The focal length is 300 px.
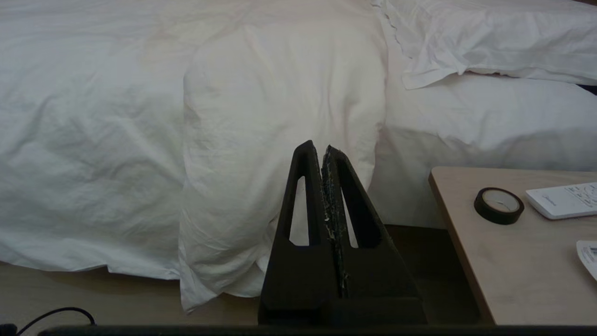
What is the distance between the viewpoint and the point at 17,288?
0.84 metres

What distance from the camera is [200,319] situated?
76.6 centimetres

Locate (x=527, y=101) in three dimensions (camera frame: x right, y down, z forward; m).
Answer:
(0.393, -0.116, 0.516)

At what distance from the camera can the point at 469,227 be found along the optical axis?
0.39 metres

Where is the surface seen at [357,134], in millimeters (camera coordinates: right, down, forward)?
(83, -49, 433)

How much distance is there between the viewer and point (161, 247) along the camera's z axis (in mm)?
616

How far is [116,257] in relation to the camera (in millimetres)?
650

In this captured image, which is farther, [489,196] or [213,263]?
[213,263]

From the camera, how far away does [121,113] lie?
535mm

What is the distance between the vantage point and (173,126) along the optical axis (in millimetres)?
523

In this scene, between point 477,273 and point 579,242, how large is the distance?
0.12 meters

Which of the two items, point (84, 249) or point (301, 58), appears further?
point (84, 249)

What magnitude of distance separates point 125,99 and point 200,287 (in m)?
0.36

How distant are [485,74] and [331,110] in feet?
1.21

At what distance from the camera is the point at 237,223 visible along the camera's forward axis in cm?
45.6

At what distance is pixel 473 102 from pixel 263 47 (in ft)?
1.22

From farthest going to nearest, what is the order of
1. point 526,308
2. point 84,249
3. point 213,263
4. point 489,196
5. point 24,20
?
point 24,20, point 84,249, point 213,263, point 489,196, point 526,308

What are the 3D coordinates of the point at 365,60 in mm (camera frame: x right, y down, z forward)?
(101, -166, 463)

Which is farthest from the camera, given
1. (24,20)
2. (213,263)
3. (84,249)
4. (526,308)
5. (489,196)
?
(24,20)

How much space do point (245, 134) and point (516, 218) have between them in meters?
0.38

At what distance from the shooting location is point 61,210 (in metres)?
0.59

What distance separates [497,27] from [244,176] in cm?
51.8
